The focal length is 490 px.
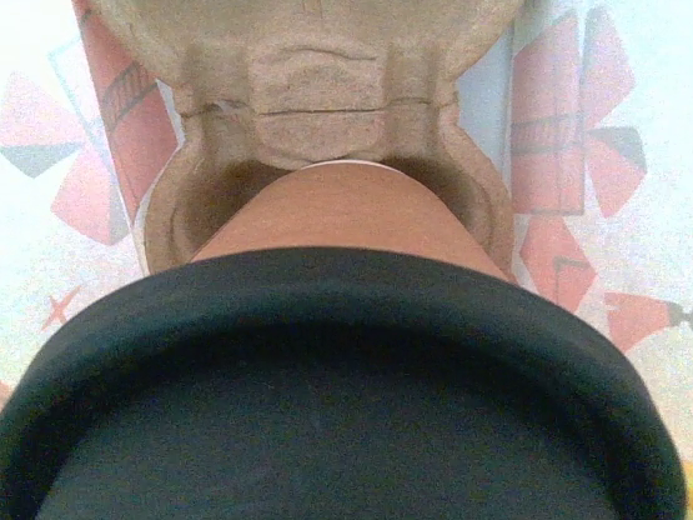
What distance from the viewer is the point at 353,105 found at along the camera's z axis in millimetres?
150

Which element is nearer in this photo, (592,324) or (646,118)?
(646,118)

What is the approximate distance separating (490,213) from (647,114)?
64 mm

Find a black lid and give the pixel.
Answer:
(327,400)

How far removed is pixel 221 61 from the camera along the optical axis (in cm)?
14.4

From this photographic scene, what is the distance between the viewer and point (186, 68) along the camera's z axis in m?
0.143

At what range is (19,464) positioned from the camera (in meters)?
0.064

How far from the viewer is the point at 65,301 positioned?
191 mm

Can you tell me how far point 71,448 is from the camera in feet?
0.205

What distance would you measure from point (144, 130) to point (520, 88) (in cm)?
12.7

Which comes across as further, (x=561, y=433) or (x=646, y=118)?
(x=646, y=118)

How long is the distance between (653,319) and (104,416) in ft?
0.728

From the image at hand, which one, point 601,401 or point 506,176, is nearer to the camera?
point 601,401

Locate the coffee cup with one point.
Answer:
(352, 219)

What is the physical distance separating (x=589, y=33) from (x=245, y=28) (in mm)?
109

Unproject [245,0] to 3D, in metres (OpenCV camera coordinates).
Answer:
(-0.030, -0.076, 0.144)

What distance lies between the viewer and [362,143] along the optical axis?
157mm

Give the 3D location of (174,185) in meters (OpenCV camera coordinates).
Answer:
(-0.055, -0.024, 0.156)

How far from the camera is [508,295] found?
2.42 inches
